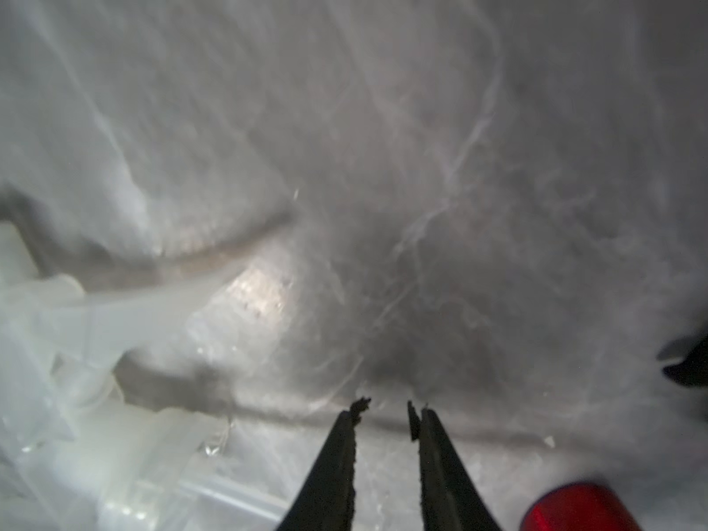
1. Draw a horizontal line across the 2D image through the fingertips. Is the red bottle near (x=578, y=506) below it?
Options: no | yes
yes
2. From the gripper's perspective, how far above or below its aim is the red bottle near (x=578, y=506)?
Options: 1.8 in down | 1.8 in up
1.8 in down
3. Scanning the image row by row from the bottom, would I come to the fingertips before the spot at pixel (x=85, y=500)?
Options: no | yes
no
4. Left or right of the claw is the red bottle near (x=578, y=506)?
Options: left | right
right
